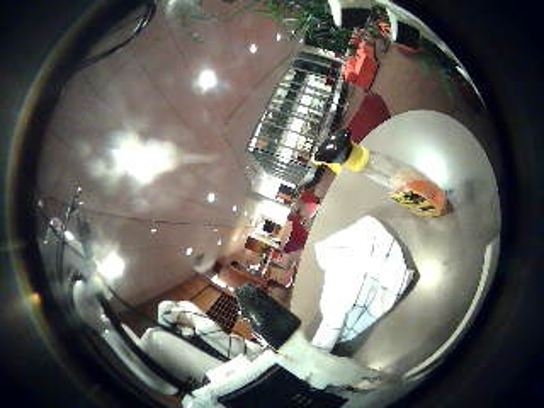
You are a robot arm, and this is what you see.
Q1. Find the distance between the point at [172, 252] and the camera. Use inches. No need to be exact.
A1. Depth: 101 in.

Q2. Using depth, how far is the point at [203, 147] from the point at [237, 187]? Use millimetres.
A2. Roughly 2324 mm in a straight line.

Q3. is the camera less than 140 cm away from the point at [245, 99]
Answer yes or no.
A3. no

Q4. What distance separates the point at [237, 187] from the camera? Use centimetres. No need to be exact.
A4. The camera is 474 cm from the point at [237, 187].

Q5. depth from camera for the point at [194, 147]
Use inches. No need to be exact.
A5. Estimated at 91 in.

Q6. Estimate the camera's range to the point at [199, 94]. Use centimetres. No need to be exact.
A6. 178 cm, roughly.

